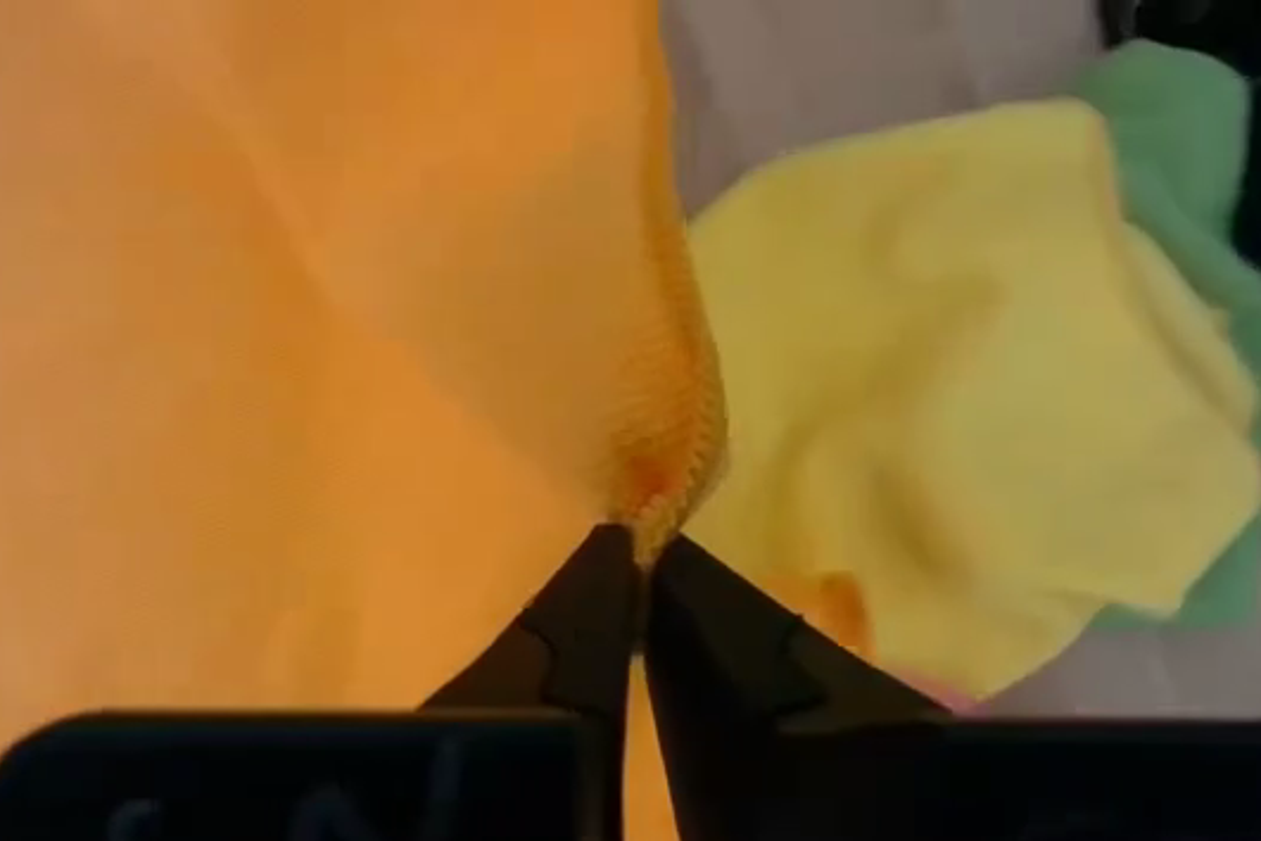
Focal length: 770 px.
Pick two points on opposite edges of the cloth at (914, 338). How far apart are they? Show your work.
Real size ≈ 17.1 cm
Edges: (827, 147), (1057, 652)
Size in pixels = √((1057 - 827)² + (652 - 147)²) = 555 px
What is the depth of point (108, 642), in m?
0.236
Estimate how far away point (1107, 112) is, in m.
0.236
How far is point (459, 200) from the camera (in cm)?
21.7
